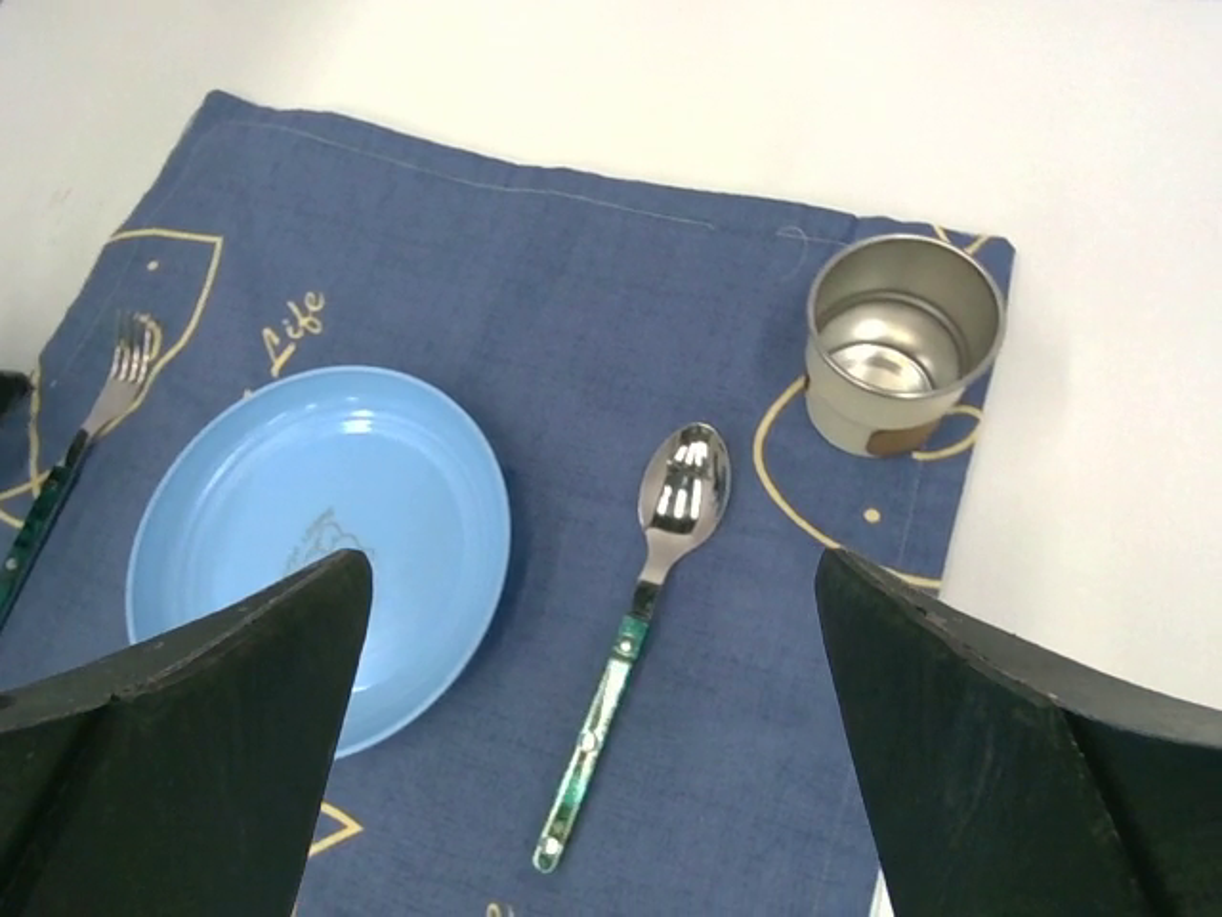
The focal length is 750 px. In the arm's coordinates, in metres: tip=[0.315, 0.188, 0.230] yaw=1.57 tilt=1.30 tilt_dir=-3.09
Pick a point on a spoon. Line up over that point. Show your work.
Spoon: pixel (684, 488)
Where the gripper would land: (667, 697)
Offset right in the image ≈ 0.012 m
Offset up in the image ≈ 0.093 m
Image right, in the arm's axes = (cos(yaw), sin(yaw)) = (cos(1.57), sin(1.57)) = (0.001, 1.000)
Image up, in the arm's axes = (-sin(yaw), cos(yaw)) = (-1.000, 0.001)
Move = offset right * image right + offset up * image up = 0.012 * (0.001, 1.000) + 0.093 * (-1.000, 0.001) = (-0.093, 0.012) m
Goal = tip + move = (0.315, 0.188) + (-0.093, 0.012) = (0.222, 0.200) m
Length of the move = sqrt((-0.093)^2 + 0.012^2) = 0.094 m
Lined up to begin with (within 0.02 m)? 0.094 >= 0.02, so no
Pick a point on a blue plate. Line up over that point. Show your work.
Blue plate: pixel (340, 457)
Where the gripper would land: (667, 697)
Offset right in the image ≈ -0.172 m
Offset up in the image ≈ 0.125 m
Image right, in the arm's axes = (cos(yaw), sin(yaw)) = (cos(1.57), sin(1.57)) = (0.001, 1.000)
Image up, in the arm's axes = (-sin(yaw), cos(yaw)) = (-1.000, 0.001)
Move = offset right * image right + offset up * image up = -0.172 * (0.001, 1.000) + 0.125 * (-1.000, 0.001) = (-0.125, -0.172) m
Goal = tip + move = (0.315, 0.188) + (-0.125, -0.172) = (0.190, 0.016) m
Length of the move = sqrt((-0.125)^2 + (-0.172)^2) = 0.213 m
Lined up to begin with (within 0.02 m)? 0.213 >= 0.02, so no
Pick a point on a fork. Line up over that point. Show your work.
Fork: pixel (134, 339)
Where the gripper would land: (667, 697)
Offset right in the image ≈ -0.322 m
Offset up in the image ≈ 0.214 m
Image right, in the arm's axes = (cos(yaw), sin(yaw)) = (cos(1.57), sin(1.57)) = (0.001, 1.000)
Image up, in the arm's axes = (-sin(yaw), cos(yaw)) = (-1.000, 0.001)
Move = offset right * image right + offset up * image up = -0.322 * (0.001, 1.000) + 0.214 * (-1.000, 0.001) = (-0.214, -0.322) m
Goal = tip + move = (0.315, 0.188) + (-0.214, -0.322) = (0.101, -0.134) m
Length of the move = sqrt((-0.214)^2 + (-0.322)^2) = 0.387 m
Lined up to begin with (within 0.02 m)? 0.387 >= 0.02, so no
